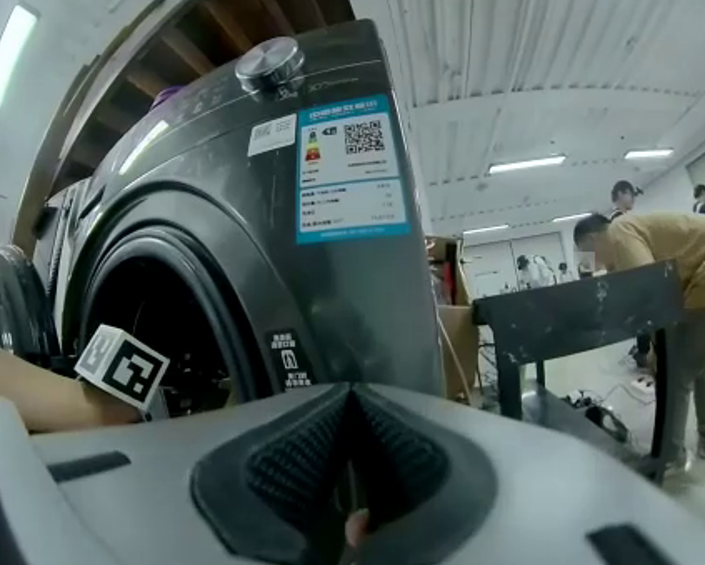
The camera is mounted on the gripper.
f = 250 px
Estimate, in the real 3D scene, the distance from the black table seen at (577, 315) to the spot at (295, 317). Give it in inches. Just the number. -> 22.4
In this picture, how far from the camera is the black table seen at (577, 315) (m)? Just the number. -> 0.421
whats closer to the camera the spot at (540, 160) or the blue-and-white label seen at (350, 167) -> blue-and-white label seen at (350, 167)
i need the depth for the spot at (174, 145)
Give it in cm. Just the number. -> 20.3
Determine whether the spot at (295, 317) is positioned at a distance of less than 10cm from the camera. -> no
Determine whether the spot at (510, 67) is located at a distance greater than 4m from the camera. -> no
